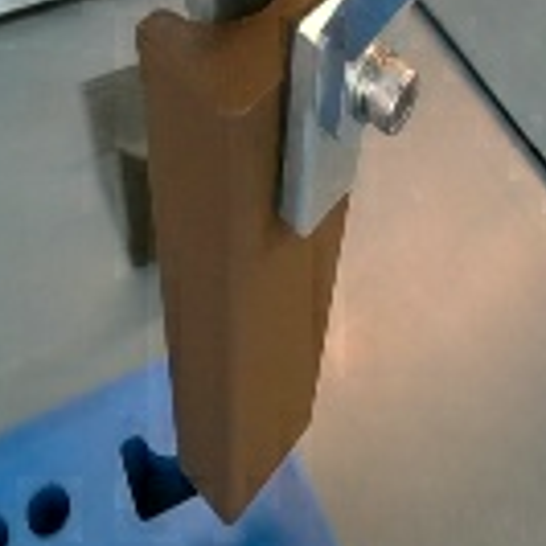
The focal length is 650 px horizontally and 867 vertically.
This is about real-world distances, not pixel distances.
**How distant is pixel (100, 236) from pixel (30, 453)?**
I'd say 15 cm.

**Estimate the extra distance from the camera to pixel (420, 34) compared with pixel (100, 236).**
13 cm.

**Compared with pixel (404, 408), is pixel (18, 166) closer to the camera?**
No.

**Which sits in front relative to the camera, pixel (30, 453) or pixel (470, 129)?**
Pixel (30, 453) sits closer.

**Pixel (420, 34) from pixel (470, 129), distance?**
I get 9 cm.

